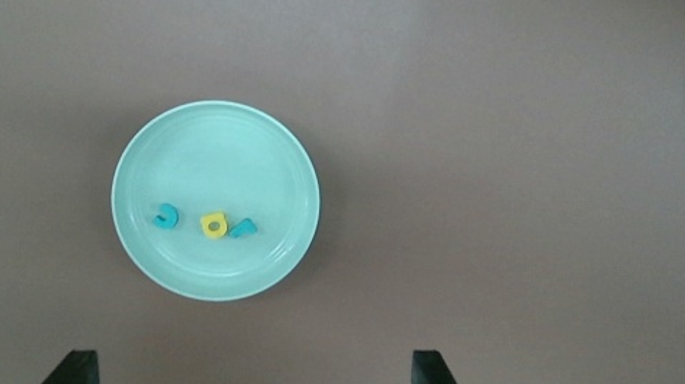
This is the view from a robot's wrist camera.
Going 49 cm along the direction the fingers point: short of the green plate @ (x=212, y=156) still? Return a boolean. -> False
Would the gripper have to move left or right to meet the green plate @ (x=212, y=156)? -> Left.
